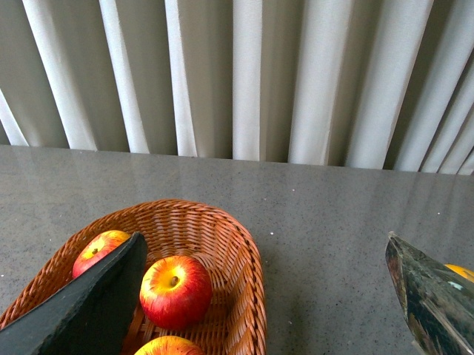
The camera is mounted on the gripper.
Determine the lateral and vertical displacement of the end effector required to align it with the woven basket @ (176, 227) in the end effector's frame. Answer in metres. Move the gripper 0.093 metres left and 0.195 metres down.
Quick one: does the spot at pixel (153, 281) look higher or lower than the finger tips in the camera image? In the camera image, the spot at pixel (153, 281) appears lower than the finger tips.
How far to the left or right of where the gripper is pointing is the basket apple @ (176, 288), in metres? Estimate: 0.066 metres left.
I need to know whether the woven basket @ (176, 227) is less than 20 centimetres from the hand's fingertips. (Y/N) N
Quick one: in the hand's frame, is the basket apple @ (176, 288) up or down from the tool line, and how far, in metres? The up/down move of the end effector in its own frame that lines it up with the basket apple @ (176, 288) is 0.159 metres down.
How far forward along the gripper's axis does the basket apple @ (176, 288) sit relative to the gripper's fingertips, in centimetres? That'd be 11.4 centimetres.
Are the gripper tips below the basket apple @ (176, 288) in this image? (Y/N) N.
